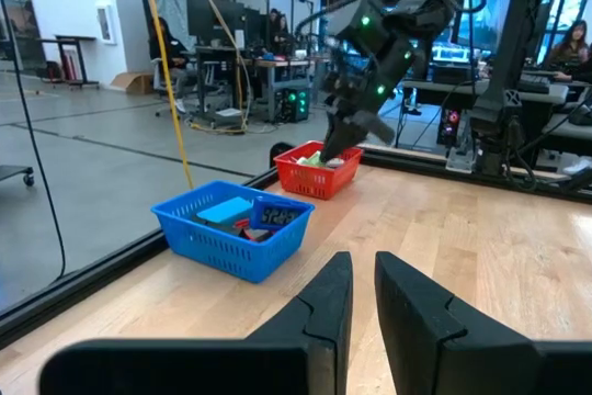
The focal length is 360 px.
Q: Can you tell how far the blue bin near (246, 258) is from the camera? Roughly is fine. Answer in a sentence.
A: The estimated depth of the blue bin from the camera is 355 mm.
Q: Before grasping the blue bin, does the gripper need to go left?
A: yes
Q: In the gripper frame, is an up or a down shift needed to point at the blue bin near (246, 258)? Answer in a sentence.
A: In gripper coordinates, pointing straight at the blue bin near (246, 258) requires the gripper to move down.
